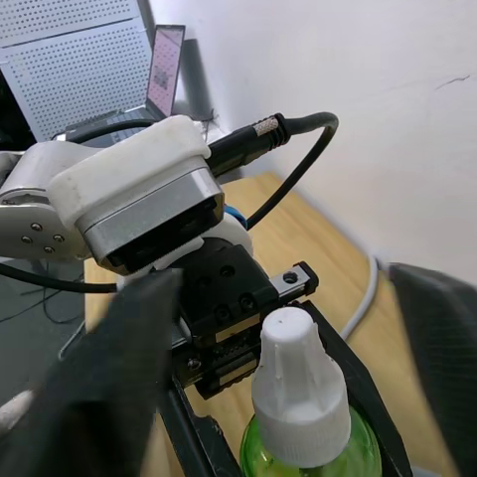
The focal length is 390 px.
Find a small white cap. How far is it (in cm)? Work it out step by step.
Pixel: (298, 387)
Endpoints: (253, 396), (342, 378)
Apparent span = sqrt((342 - 253)^2 + (396 - 378)^2) = 91 px
Actual span: about 2.4 cm
Depth = focal length * actual span / apparent span = 390 * 2.4 / 91 = 10.3 cm
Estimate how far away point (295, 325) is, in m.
0.094
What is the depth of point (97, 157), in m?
0.109
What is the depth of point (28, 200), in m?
0.197
